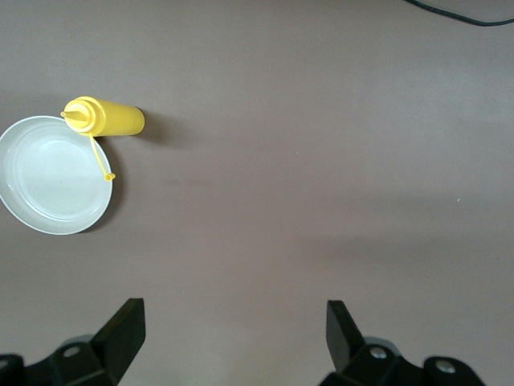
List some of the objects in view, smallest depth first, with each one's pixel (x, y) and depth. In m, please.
yellow squeeze bottle: [90, 117]; 0.363 m
white plate: [52, 180]; 0.526 m

